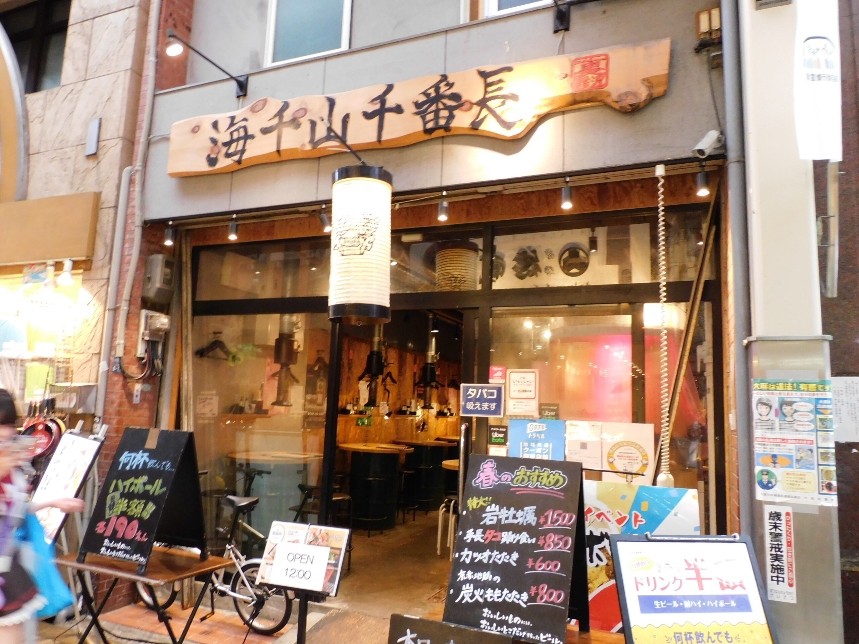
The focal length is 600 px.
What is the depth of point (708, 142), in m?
2.979
